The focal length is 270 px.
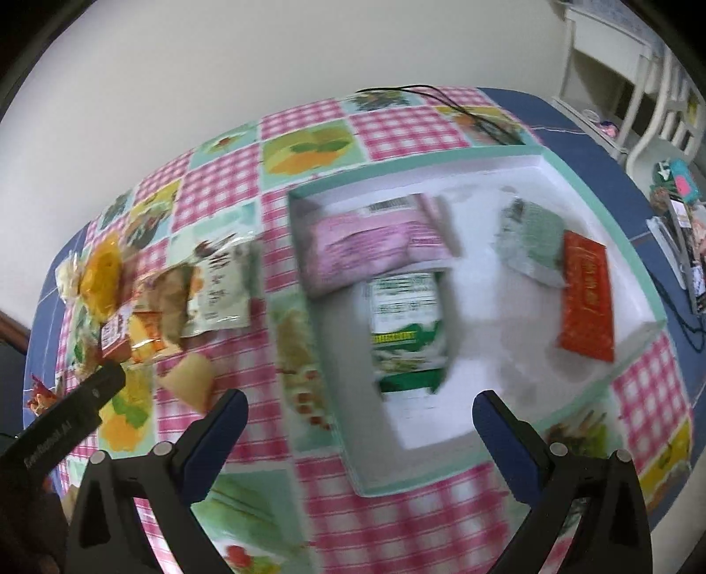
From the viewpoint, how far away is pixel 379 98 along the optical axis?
316 millimetres

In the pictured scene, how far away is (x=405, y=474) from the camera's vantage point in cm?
14.0

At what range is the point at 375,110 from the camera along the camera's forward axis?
0.980 ft

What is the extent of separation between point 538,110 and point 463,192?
34.7 centimetres

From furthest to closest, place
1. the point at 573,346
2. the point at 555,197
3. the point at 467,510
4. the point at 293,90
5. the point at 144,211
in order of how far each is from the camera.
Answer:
the point at 293,90
the point at 144,211
the point at 555,197
the point at 573,346
the point at 467,510

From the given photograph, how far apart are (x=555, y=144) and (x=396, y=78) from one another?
0.275 metres

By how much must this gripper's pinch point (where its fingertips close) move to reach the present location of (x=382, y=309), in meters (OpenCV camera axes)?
(0.013, -0.037, 0.028)

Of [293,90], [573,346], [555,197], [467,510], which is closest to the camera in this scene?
[467,510]

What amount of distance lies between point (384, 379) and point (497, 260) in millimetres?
130

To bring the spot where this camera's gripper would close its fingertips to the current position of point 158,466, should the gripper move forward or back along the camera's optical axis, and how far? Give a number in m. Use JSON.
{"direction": "back", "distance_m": 0.077}

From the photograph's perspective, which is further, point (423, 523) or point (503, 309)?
point (503, 309)

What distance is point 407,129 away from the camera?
0.271m

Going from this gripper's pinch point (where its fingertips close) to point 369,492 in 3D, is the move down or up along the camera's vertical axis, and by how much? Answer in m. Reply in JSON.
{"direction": "down", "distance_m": 0.055}

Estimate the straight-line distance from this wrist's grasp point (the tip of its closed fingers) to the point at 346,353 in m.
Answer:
0.048

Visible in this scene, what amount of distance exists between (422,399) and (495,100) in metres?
0.480

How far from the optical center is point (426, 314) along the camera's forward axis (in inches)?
5.95

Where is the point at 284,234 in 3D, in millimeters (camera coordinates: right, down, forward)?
(-65, -67, 227)

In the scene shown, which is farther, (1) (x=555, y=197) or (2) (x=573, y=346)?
(1) (x=555, y=197)

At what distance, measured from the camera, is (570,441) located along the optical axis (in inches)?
5.03

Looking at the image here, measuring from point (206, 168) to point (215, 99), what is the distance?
13.6cm

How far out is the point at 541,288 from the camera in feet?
0.572

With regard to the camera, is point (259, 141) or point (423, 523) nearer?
point (423, 523)

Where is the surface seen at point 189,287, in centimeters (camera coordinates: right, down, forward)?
(-15.0, -2.1, 20.9)

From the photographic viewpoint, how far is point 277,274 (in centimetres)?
21.0

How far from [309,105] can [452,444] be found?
0.460m

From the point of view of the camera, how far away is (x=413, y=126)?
272 mm

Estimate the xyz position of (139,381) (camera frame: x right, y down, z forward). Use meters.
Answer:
(-0.204, 0.066, 0.186)
